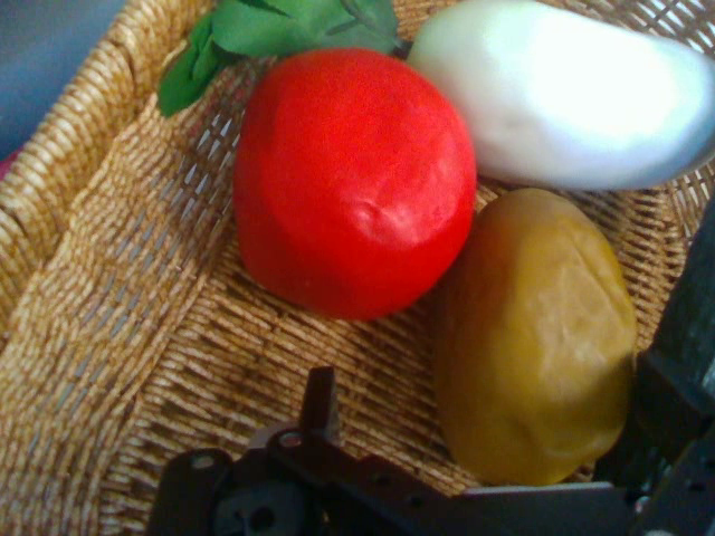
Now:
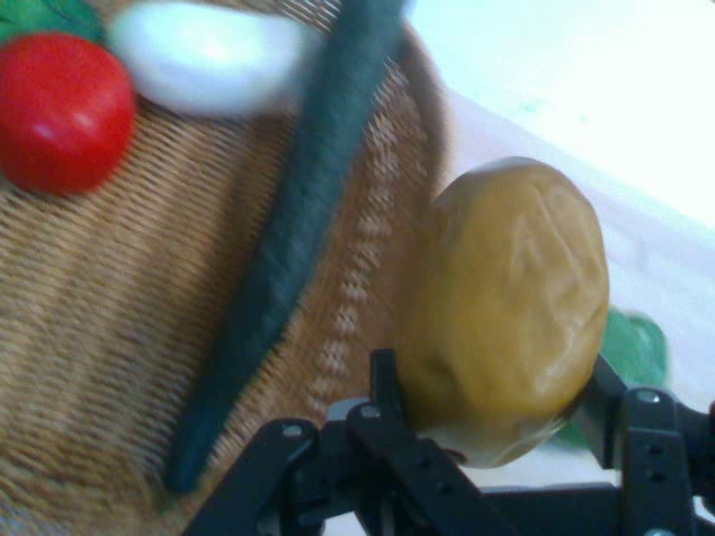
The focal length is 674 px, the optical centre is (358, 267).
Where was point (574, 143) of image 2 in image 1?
out of view
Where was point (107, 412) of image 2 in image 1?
out of view
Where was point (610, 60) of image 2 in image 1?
out of view
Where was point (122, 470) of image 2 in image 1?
out of view
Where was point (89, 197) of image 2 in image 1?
hidden
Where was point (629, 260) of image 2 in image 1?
out of view
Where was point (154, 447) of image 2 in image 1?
out of view
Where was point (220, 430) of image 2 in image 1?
out of view
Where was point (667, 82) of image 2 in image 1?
out of view
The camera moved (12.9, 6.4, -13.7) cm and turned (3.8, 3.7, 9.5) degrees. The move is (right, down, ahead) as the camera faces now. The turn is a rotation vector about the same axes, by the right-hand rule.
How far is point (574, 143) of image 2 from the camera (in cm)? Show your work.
Same point in image 1: out of view, so can't triangulate
Depth ≈ 48.0 cm
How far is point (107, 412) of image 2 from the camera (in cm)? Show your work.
Same point in image 1: out of view, so can't triangulate
Depth ≈ 32.7 cm
